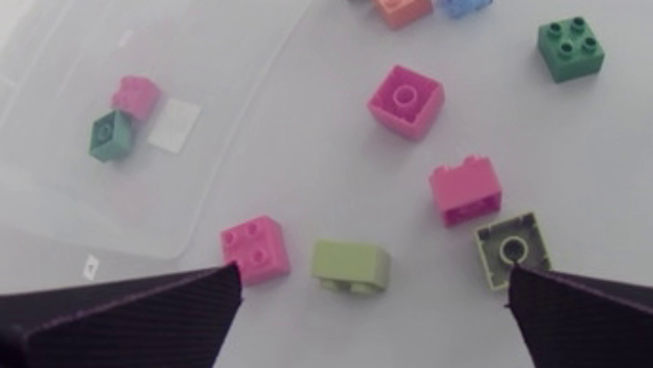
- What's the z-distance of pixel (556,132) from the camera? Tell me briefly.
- Close to 21.6 centimetres.
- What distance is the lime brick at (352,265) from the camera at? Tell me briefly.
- It's about 20.1 centimetres away.
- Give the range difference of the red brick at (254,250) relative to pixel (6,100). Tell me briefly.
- By about 10.7 centimetres.
